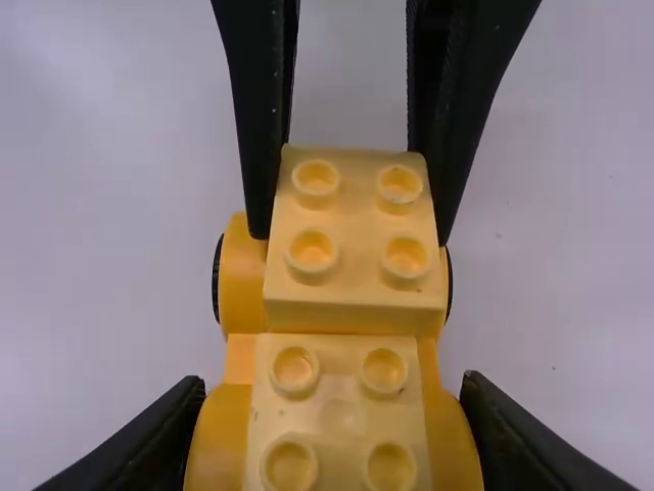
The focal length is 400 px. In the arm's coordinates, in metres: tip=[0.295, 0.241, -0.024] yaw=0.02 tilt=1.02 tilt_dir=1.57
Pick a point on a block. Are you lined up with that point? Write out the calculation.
Block: at (355, 268)
Spot straight below the gripper: (331, 397)
Gap right in the image ≈ 0.004 m
Gap up in the image ≈ 0.015 m
Image right, in the arm's axes = (cos(yaw), sin(yaw)) = (cos(0.02), sin(0.02)) = (1.000, 0.020)
Image up, in the arm's axes = (-sin(yaw), cos(yaw)) = (-0.020, 1.000)
Move = gap right · image right + gap up · image up = 0.004 · (1.000, 0.020) + 0.015 · (-0.020, 1.000) = (0.004, 0.015) m
Target = tip + move = (0.295, 0.241) + (0.004, 0.015) = (0.299, 0.256) m
Length of the move = √(0.004² + 0.015²) = 0.016 m
Lined up (within 0.02 m)? 0.016 < 0.02, so yes
